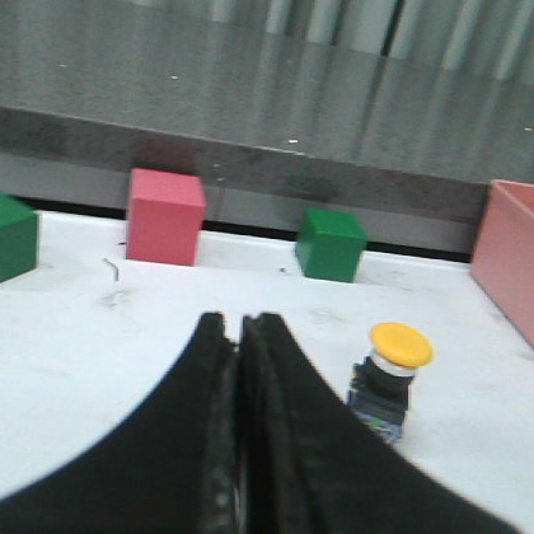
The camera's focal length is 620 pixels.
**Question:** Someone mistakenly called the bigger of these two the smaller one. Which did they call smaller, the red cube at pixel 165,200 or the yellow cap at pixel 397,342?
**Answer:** The red cube

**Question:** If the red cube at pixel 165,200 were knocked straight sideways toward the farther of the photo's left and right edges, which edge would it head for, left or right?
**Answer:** Right

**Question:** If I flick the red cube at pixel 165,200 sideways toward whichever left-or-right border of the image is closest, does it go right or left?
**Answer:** Left

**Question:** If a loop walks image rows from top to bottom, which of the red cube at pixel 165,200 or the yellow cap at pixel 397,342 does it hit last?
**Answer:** The yellow cap

